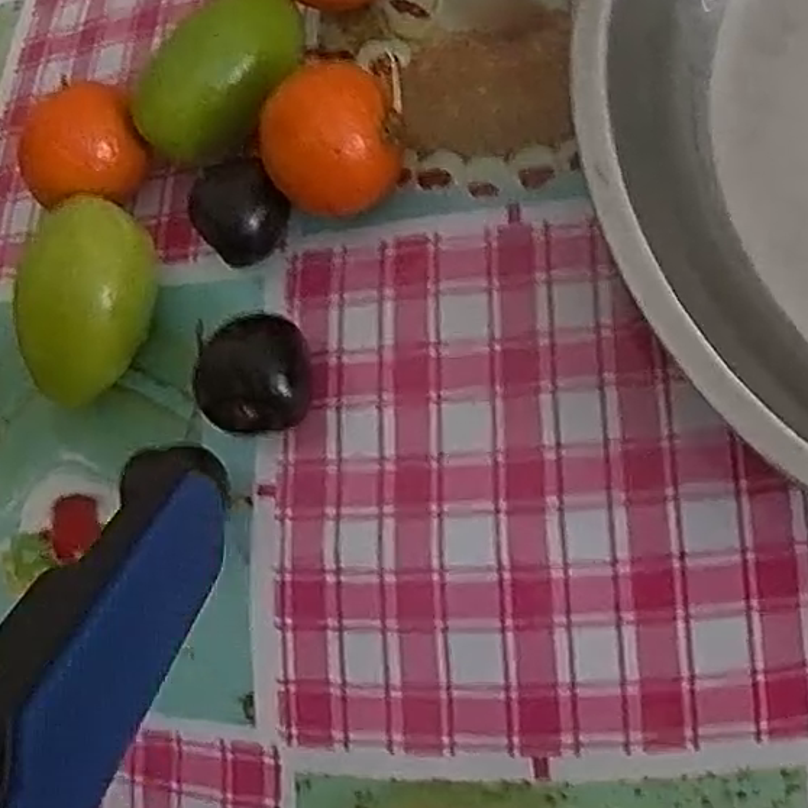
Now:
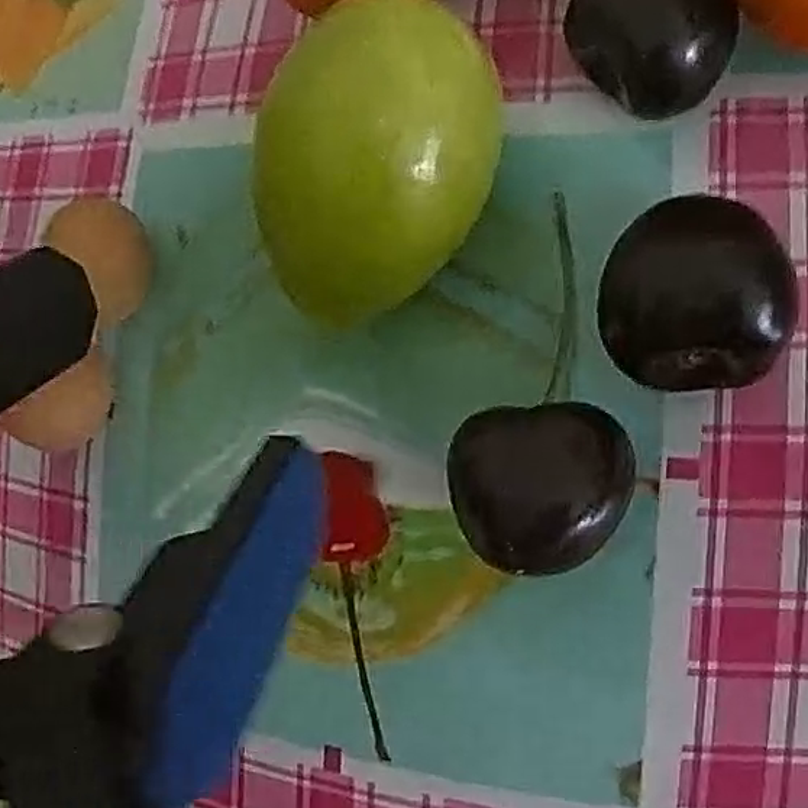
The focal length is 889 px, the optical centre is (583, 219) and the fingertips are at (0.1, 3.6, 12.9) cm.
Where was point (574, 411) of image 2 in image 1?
[188, 452]
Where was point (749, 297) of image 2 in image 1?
[272, 373]
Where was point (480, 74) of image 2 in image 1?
[136, 247]
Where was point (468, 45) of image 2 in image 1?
[127, 229]
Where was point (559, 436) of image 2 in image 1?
[177, 467]
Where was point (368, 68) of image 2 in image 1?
[67, 248]
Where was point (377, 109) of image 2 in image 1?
[72, 273]
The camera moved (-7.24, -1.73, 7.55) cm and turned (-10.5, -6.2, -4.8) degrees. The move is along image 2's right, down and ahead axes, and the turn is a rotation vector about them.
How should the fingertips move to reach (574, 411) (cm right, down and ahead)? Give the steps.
Match in image 1: (188, 452)
Lens distortion: too large to triangulate
Depth ≈ 12.5 cm
Right of the camera = (x - centre x) · depth / focal length = (574 - 583) · 12.5 / 889 = -0.1 cm
Down from the camera = (y - centre y) · depth / focal length = (411 - 219) · 12.5 / 889 = 2.7 cm
Offset = (right, down, depth) - fingertips = (-0.1, 2.7, 12.5) - (0.1, 3.6, 12.9) = (-0.2, -0.9, -0.4) cm
Would closing now pinch that exact spot? yes
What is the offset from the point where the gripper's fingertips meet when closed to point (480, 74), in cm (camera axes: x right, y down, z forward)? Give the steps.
Match in image 1: (136, 247)
Lens distortion: too large to triangulate
Depth ≈ 13.1 cm
Right of the camera = (x - centre x) · depth / focal length = (480 - 583) · 13.1 / 889 = -1.5 cm
Down from the camera = (y - centre y) · depth / focal length = (74 - 219) · 13.1 / 889 = -2.1 cm
Offset = (right, down, depth) - fingertips = (-1.5, -2.1, 13.1) - (0.1, 3.6, 12.9) = (-1.6, -5.7, 0.2) cm
Would closing now pinch that exact spot? no
